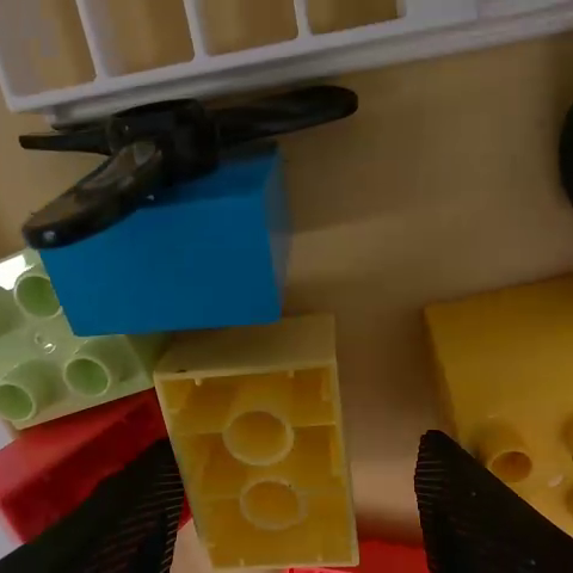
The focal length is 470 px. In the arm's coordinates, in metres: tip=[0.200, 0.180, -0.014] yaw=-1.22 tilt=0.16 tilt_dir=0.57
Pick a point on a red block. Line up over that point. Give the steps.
Red block: at (45, 472)
Going straight down, the gripper lands at: (301, 460)
Error right in the picture ≈ -0.046 m
Error up in the picture ≈ 0.006 m, after correcting for the viewing angle (in raw pixels, the point is below the landing spot)
Picture right, in the arm's axes = (cos(yaw), sin(yaw)) = (cos(-1.22), sin(-1.22)) = (0.344, -0.939)
Picture up, in the arm's axes = (-sin(yaw), cos(yaw)) = (0.939, 0.344)
Move = error right · picture right + error up · picture up = -0.046 · (0.344, -0.939) + 0.006 · (0.939, 0.344) = (-0.010, 0.045) m
Target = tip + move = (0.200, 0.180) + (-0.010, 0.045) = (0.190, 0.225) m
Length of the move = √((-0.010)² + 0.045²) = 0.046 m
Lined up before moving (within 0.02 m)? 0.046 ≥ 0.02, so no
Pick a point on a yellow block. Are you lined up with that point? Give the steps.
Yellow block: at (536, 387)
Going straight down, the gripper lands at: (301, 460)
Error right in the picture ≈ 0.043 m
Error up in the picture ≈ 0.019 m
Picture right, in the arm's axes = (cos(yaw), sin(yaw)) = (cos(-1.22), sin(-1.22)) = (0.344, -0.939)
Picture up, in the arm's axes = (-sin(yaw), cos(yaw)) = (0.939, 0.344)
Move = error right · picture right + error up · picture up = 0.043 · (0.344, -0.939) + 0.019 · (0.939, 0.344) = (0.033, -0.034) m
Target = tip + move = (0.200, 0.180) + (0.033, -0.034) = (0.233, 0.146) m
Length of the move = √(0.033² + (-0.034)²) = 0.047 m
Lined up (within 0.02 m)? 0.047 ≥ 0.02, so no
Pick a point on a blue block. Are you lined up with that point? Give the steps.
Blue block: at (197, 259)
Going straight down, the gripper lands at: (301, 460)
Error right in the picture ≈ -0.013 m
Error up in the picture ≈ 0.046 m
Picture right, in the arm's axes = (cos(yaw), sin(yaw)) = (cos(-1.22), sin(-1.22)) = (0.344, -0.939)
Picture up, in the arm's axes = (-sin(yaw), cos(yaw)) = (0.939, 0.344)
Move = error right · picture right + error up · picture up = -0.013 · (0.344, -0.939) + 0.046 · (0.939, 0.344) = (0.039, 0.028) m
Target = tip + move = (0.200, 0.180) + (0.039, 0.028) = (0.239, 0.208) m
Length of the move = √(0.039² + 0.028²) = 0.048 m
Lined up (within 0.02 m)? 0.048 ≥ 0.02, so no
